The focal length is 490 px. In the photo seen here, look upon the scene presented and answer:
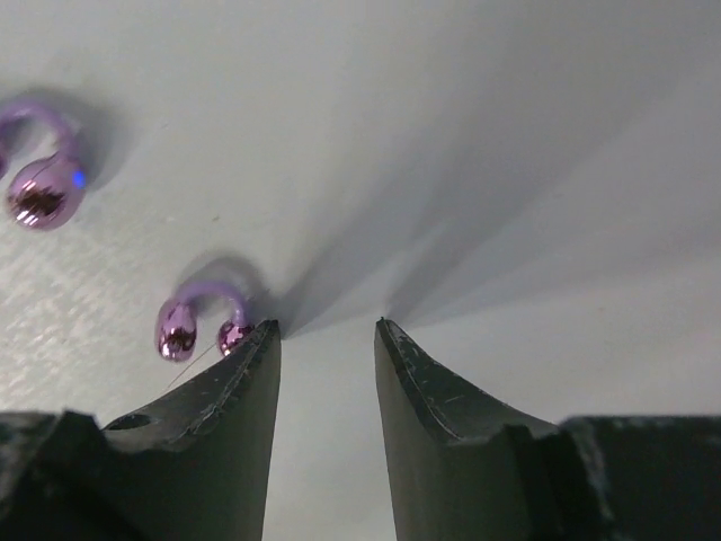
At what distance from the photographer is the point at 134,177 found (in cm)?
11.6

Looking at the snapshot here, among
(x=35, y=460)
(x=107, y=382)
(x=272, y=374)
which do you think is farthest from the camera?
(x=107, y=382)

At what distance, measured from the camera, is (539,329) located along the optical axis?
0.159 meters

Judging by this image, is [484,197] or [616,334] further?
[616,334]

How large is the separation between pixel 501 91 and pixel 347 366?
0.096 meters

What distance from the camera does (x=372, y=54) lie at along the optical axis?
104 mm

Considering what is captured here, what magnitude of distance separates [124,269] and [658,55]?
0.142 meters

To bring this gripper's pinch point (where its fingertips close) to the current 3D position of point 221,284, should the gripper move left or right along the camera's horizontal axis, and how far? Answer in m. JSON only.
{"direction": "left", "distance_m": 0.030}

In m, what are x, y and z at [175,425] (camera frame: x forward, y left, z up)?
(0.068, 0.027, -0.022)

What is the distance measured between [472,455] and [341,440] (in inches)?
5.78

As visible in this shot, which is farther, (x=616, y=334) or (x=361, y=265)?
(x=616, y=334)

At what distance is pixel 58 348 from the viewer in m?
0.147

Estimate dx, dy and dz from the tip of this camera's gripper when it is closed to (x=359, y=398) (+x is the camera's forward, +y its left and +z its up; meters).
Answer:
(0.023, -0.010, -0.028)

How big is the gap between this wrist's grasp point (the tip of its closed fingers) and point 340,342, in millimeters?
9

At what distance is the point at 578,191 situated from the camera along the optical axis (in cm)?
13.0

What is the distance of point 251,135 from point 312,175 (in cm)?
1.7

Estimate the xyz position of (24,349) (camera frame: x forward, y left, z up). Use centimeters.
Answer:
(14.5, 10.7, -2.5)

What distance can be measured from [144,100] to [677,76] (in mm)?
121

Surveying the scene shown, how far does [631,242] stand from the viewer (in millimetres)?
141

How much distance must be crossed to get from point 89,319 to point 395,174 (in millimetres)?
100

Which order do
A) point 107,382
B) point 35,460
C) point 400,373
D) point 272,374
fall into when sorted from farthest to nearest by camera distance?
1. point 107,382
2. point 272,374
3. point 400,373
4. point 35,460

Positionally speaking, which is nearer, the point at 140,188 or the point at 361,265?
the point at 140,188

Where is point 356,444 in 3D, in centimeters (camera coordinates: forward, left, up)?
(18.9, 0.2, -6.8)

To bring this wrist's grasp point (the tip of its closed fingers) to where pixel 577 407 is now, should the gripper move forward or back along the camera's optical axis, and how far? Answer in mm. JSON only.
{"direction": "forward", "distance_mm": 37}

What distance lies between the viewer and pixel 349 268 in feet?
0.452

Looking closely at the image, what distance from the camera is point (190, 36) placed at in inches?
3.88

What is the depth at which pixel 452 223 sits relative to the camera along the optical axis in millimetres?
132
